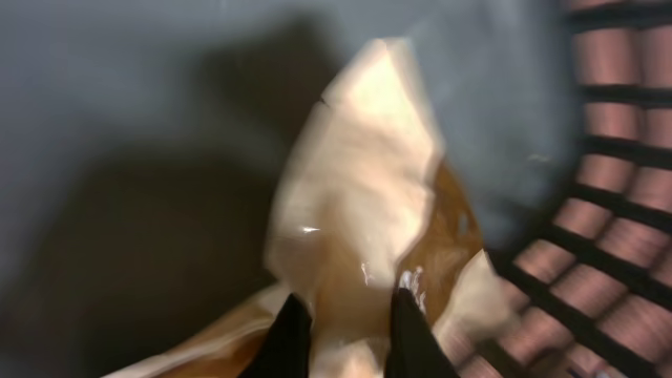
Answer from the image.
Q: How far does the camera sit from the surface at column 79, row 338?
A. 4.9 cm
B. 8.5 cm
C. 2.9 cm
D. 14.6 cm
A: D.
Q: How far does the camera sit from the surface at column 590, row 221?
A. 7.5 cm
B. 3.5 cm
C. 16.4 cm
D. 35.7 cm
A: C.
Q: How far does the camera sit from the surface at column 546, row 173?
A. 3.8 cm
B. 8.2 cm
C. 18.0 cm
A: C.
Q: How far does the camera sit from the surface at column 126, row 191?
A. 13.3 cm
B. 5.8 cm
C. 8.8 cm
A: A.
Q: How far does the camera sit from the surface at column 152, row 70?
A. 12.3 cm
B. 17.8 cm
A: A.
